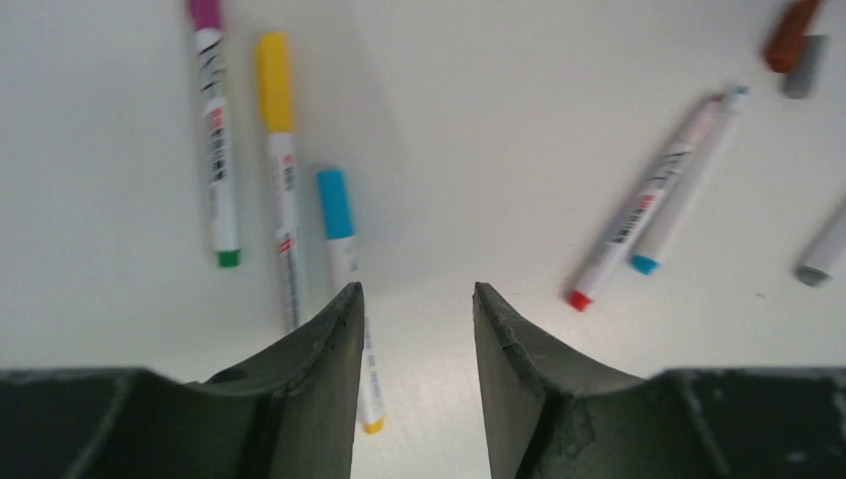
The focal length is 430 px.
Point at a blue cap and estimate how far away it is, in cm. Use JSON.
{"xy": [330, 177], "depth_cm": 19.2}
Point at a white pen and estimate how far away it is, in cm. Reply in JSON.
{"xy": [653, 248], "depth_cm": 21.6}
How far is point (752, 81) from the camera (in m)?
0.227
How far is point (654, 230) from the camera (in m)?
0.220
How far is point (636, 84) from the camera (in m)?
0.218
